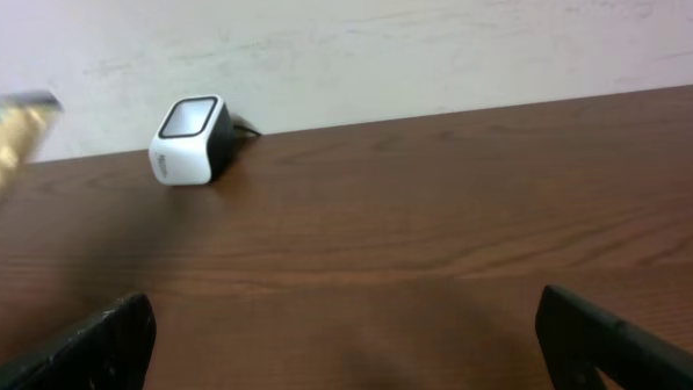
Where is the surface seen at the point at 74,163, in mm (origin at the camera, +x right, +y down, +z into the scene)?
(-466, -55, 631)

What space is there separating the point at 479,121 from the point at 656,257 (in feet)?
0.98

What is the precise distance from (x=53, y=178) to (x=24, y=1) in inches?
10.17

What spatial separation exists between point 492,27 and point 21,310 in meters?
0.63

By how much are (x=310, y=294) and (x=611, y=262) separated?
9.60 inches

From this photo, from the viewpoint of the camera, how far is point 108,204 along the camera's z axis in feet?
1.61

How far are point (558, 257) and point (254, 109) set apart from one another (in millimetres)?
465

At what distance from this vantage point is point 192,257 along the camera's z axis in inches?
14.91

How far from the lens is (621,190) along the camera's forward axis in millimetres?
376

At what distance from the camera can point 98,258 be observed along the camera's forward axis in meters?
0.40

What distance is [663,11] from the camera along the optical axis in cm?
50.2

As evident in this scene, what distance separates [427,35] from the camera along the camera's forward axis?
1.719 feet

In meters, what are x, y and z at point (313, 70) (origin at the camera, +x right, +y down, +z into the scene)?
(-0.048, -0.186, 0.556)

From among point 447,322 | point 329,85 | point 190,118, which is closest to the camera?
point 447,322

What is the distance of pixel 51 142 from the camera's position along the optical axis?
0.64 meters

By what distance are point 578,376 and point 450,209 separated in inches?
12.20

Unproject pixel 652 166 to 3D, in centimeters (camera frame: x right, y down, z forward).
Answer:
(32.6, -3.0, 40.3)

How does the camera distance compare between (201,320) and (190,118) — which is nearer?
(201,320)

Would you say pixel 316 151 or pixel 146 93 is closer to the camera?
pixel 316 151

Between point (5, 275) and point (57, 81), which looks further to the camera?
point (57, 81)

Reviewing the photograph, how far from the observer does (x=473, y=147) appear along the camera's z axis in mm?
489

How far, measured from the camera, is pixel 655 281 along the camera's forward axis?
28.3 centimetres

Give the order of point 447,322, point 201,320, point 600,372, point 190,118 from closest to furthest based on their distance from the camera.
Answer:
point 600,372
point 447,322
point 201,320
point 190,118
